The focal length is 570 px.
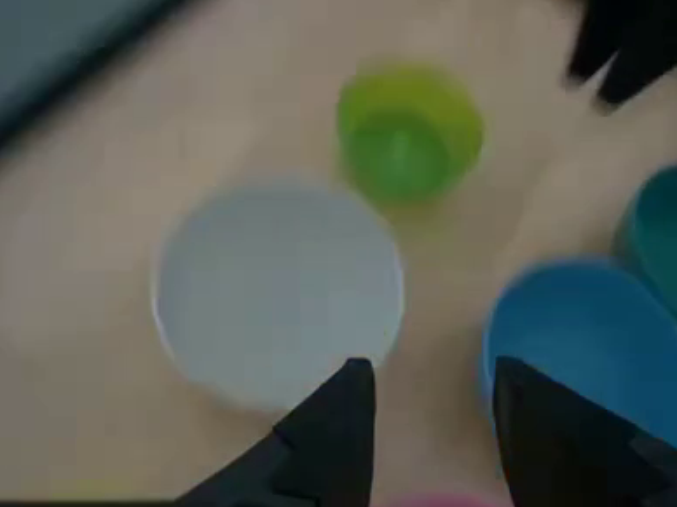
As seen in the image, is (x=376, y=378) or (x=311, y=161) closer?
(x=376, y=378)

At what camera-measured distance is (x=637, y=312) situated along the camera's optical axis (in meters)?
0.382

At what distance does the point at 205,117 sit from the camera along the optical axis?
1.543 ft

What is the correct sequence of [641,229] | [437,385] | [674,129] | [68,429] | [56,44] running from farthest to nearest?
[674,129] > [56,44] > [641,229] > [437,385] > [68,429]

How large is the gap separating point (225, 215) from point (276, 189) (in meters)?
0.038

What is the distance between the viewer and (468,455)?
0.379m

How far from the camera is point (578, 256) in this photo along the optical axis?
1.514 ft

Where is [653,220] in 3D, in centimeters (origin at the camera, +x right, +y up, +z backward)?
(25.9, 2.8, -44.3)

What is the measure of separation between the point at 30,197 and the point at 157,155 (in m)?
0.092

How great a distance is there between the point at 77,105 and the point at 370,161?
9.08 inches

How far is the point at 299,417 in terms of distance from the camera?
7.8 centimetres

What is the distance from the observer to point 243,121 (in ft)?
1.555

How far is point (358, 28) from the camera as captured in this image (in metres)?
0.538

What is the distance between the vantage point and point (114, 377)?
0.373 m

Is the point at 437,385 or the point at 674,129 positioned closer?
the point at 437,385

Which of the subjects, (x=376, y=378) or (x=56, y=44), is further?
(x=56, y=44)

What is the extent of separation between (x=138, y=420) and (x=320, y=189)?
18.8 cm

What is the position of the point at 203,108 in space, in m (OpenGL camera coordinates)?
(-0.108, 0.117, -0.474)

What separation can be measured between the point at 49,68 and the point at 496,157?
0.365 metres

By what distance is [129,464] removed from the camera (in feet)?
1.156

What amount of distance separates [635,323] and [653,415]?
65 mm

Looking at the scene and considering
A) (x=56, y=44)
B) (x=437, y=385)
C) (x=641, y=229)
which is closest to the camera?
(x=437, y=385)

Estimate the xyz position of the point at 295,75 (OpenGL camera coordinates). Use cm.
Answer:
(-3.6, 15.4, -50.3)
